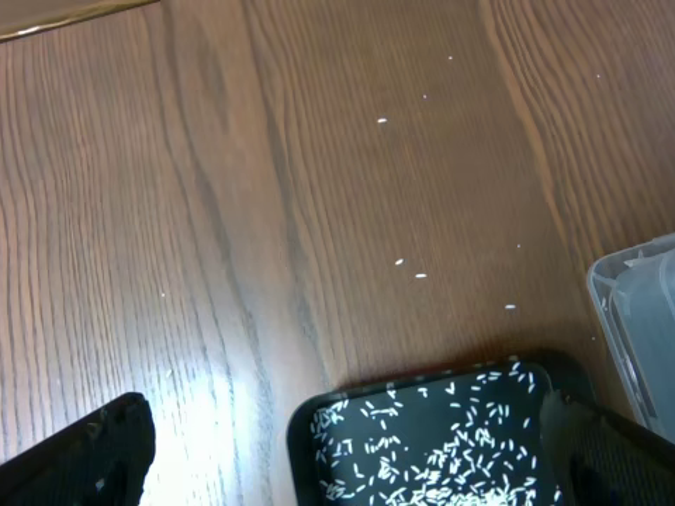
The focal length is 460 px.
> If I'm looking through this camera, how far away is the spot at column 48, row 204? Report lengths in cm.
36.9 centimeters, roughly.
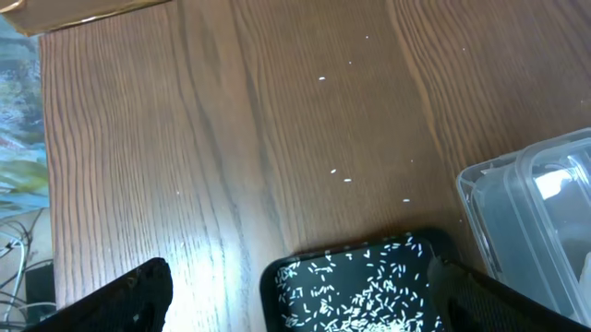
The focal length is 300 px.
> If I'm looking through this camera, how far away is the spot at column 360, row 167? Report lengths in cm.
33.8 centimeters, roughly.
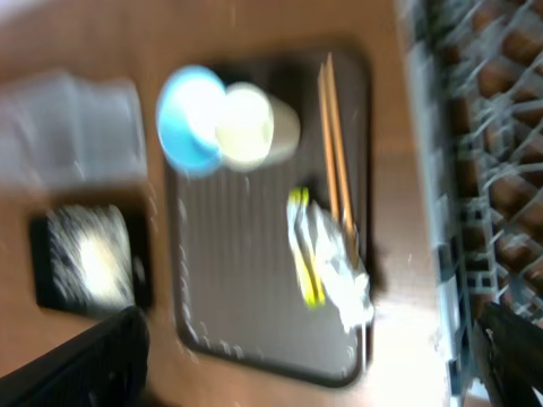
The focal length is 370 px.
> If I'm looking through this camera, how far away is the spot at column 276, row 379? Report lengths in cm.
49.7 centimeters, roughly.
